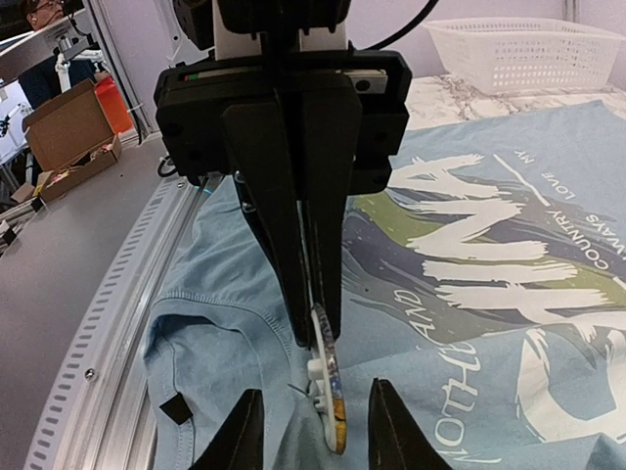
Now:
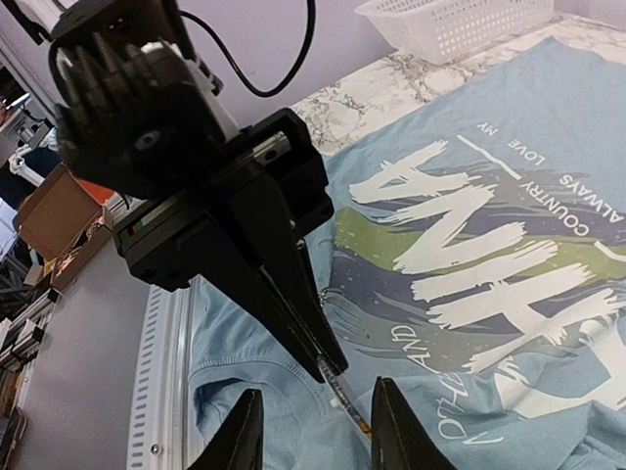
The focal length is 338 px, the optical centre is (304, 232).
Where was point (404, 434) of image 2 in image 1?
on the gripper
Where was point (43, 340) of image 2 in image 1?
[12, 244]
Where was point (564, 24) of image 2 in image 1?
[614, 96]
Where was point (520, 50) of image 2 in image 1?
[568, 104]
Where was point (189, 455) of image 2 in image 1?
[126, 388]
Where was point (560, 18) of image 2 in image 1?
[611, 90]
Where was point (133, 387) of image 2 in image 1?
[88, 306]
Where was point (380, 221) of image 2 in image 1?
[401, 205]
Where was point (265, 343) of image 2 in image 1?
[249, 290]
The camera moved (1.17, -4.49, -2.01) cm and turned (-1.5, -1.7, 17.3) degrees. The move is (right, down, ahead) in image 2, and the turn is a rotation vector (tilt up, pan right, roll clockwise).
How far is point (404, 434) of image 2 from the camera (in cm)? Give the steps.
In image 1: it moves with the camera, so can't triangulate
Depth ≈ 6.6 cm
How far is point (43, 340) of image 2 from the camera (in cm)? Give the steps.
In image 1: (12, 244)
Lens distortion: too large to triangulate
Depth ≈ 52.1 cm
